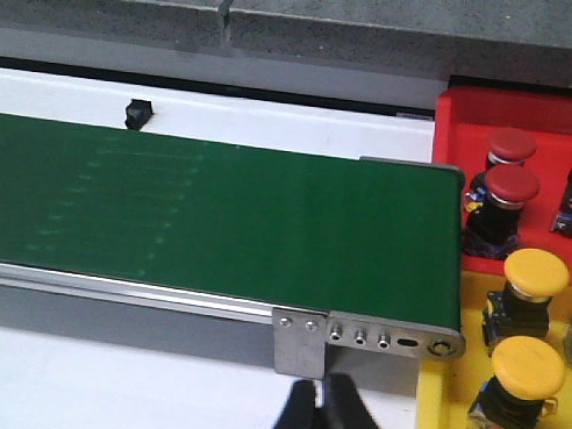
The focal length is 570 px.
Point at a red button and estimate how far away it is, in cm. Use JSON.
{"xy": [512, 183], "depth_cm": 40.5}
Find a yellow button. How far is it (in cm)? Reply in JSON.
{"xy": [527, 366], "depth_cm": 30.5}
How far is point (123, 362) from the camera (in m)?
0.392
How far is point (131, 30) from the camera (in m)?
0.578
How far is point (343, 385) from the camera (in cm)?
10.7
